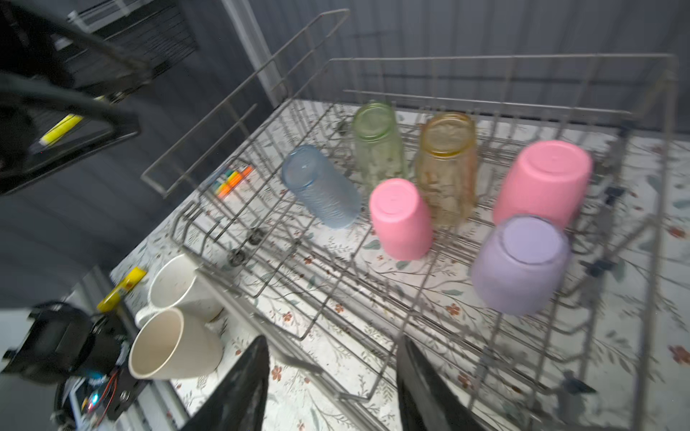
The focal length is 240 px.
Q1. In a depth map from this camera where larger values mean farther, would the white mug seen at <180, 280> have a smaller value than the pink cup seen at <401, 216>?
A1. no

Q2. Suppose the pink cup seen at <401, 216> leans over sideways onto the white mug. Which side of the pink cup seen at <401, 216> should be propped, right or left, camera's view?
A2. left

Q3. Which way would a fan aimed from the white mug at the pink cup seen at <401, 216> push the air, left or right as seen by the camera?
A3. right

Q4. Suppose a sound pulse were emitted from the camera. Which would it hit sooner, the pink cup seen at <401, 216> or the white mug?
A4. the pink cup

